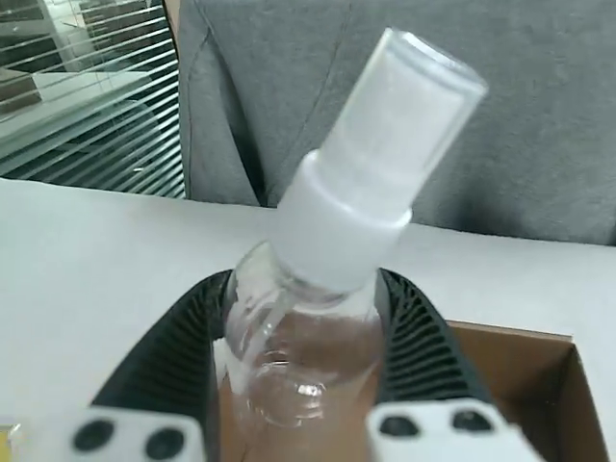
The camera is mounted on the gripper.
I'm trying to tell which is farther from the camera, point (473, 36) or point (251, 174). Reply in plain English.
Between point (473, 36) and point (251, 174), the one lying at greater depth is point (251, 174).
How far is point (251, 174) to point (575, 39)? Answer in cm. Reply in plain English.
In the real scene, point (251, 174) and point (575, 39) are separated by 32 cm, point to point.
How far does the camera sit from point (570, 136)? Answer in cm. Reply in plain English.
From the lens, point (570, 136) is about 34 cm away.
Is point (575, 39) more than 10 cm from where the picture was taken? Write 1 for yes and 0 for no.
1
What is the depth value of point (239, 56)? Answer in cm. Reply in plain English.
The depth of point (239, 56) is 40 cm.
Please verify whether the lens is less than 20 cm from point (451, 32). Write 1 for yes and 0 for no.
0
